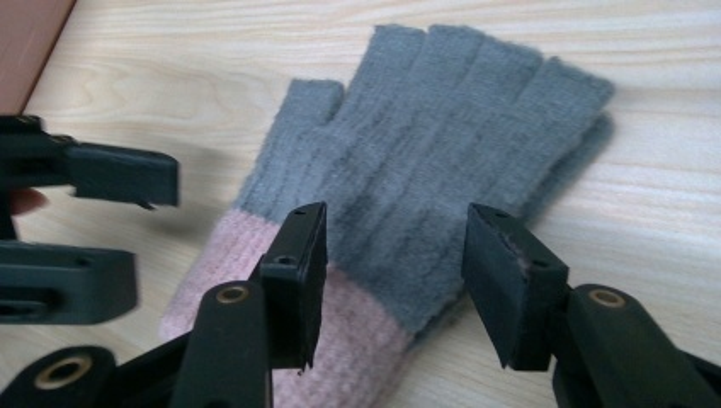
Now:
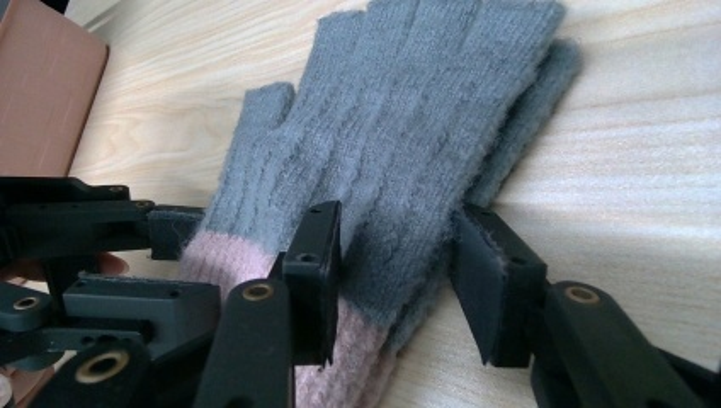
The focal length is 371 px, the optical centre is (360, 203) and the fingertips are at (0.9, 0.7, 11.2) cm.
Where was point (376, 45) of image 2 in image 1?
[435, 71]
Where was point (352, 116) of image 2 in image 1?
[405, 135]
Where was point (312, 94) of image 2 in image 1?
[364, 101]
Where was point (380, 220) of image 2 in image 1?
[423, 239]
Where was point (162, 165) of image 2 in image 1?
[156, 129]
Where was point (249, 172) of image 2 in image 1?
[291, 163]
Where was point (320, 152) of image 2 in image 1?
[370, 161]
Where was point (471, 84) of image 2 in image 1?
[523, 136]
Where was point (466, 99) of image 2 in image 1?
[517, 149]
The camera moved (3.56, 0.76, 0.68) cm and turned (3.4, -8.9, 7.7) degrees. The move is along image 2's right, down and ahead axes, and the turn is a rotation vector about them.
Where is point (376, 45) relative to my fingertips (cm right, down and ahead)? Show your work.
In image 1: (435, 71)
Lens distortion: small
Without the rotation = (435, 71) rotated by (-3.4, 8.9, -7.7) degrees = (477, 78)
Shift in x = 477 - 376 = 101 px
Pixels from centre = 477 - 360 = 117 px
Depth = (focal length * move right - pixels from centre * move ahead) / shift = (371 * 3.56 - 117 * 0.68) / 101 = (1320.76 - 79.56) / 101 = 1241.2 / 101 = 12.3 cm
Right of the camera = (x - centre x) * depth / focal length = (376 - 360) * 12.3 / 371 = 0.5 cm
Down from the camera = (y - centre y) * depth / focal length = (45 - 203) * 12.3 / 371 = -5.2 cm
Offset = (right, down, depth) - fingertips = (0.5, -5.2, 12.3) - (0.9, 0.7, 11.2) = (-0.4, -5.9, 1.1) cm
Between the fingers? no
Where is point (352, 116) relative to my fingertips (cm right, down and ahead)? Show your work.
In image 1: (405, 135)
Lens distortion: small
Without the rotation = (405, 135) rotated by (-3.4, 8.9, -7.7) degrees = (456, 146)
Shift in x = 456 - 352 = 104 px
Pixels from centre = 456 - 360 = 96 px
Depth = (focal length * move right - pixels from centre * move ahead) / shift = (371 * 3.56 - 96 * 0.68) / 104 = (1320.76 - 65.28) / 104 = 1255.48 / 104 = 12.1 cm
Right of the camera = (x - centre x) * depth / focal length = (352 - 360) * 12.1 / 371 = -0.3 cm
Down from the camera = (y - centre y) * depth / focal length = (116 - 203) * 12.1 / 371 = -2.8 cm
Offset = (right, down, depth) - fingertips = (-0.3, -2.8, 12.1) - (0.9, 0.7, 11.2) = (-1.2, -3.5, 0.9) cm
Between the fingers? no
